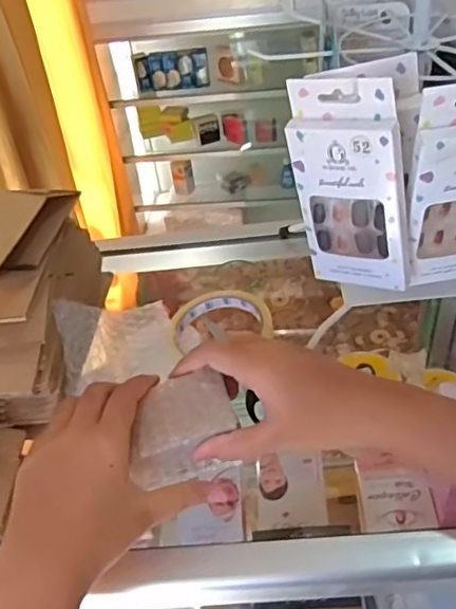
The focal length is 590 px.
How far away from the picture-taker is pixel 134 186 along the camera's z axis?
2173mm

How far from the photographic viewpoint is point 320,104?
35.9 cm

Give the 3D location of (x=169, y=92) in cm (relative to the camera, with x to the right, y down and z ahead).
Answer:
(-18.1, -65.5, 188.4)

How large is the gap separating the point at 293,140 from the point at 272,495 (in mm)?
387

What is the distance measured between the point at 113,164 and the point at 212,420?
4.957ft

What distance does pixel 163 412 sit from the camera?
402mm

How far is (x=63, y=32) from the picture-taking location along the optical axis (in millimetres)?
1451

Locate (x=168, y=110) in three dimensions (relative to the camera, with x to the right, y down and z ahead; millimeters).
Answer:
(-191, -620, 1947)

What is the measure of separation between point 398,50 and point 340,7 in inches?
3.12

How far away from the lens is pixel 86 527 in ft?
1.07

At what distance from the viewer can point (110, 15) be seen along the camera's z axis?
5.636 feet

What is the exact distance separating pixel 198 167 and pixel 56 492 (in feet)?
5.84

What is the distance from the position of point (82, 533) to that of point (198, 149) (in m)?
1.77

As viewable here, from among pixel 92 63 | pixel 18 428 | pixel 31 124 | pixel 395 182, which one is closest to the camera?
pixel 395 182

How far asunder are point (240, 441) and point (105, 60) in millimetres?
1826

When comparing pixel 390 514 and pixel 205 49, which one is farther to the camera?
pixel 205 49

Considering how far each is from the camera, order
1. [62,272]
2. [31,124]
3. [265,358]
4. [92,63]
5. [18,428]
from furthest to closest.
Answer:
1. [92,63]
2. [31,124]
3. [62,272]
4. [18,428]
5. [265,358]

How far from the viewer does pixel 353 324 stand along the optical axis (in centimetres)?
193.9

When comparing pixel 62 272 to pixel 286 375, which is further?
pixel 62 272

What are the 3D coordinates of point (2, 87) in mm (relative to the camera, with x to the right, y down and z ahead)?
(-428, -410, 1162)

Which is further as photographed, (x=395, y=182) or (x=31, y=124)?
(x=31, y=124)

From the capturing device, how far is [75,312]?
0.51 m

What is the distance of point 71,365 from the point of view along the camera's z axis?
1.579 ft
